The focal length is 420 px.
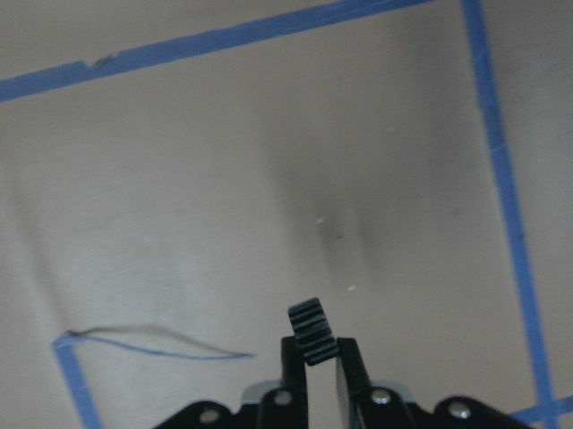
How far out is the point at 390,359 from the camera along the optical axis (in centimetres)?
23.1

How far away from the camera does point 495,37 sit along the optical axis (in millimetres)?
212

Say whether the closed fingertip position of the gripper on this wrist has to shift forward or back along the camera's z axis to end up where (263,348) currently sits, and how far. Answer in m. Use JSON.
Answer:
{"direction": "forward", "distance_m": 0.064}

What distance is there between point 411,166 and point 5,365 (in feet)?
0.774

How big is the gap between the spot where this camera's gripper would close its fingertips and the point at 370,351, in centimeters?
7.9

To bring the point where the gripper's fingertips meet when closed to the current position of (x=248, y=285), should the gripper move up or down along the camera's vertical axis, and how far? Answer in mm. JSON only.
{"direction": "up", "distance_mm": 20}

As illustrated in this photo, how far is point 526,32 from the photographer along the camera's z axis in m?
0.213

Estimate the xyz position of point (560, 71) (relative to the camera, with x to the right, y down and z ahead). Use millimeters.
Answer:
(142, -75, 217)

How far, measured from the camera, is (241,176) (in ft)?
0.695

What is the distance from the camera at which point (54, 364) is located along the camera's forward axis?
0.217m

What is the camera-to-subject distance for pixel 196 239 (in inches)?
8.44

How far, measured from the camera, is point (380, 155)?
216mm

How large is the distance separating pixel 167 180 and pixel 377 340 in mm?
141

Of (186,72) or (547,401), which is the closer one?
(186,72)

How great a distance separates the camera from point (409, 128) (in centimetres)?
21.5

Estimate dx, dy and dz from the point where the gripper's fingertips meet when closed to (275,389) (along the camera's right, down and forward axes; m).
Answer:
(-0.015, -0.008, -0.041)

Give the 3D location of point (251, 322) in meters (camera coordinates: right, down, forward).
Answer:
(-0.020, 0.058, 0.222)

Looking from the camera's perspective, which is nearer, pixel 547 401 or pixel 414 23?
pixel 414 23

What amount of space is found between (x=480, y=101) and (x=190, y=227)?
0.163 m

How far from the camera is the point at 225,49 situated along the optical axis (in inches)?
8.00

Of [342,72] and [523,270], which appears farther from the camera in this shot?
[523,270]

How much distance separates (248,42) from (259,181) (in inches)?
2.69

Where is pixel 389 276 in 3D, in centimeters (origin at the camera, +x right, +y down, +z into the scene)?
(5.4, 3.3, 22.4)

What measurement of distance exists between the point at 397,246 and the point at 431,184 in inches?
1.46

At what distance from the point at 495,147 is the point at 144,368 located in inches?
8.66
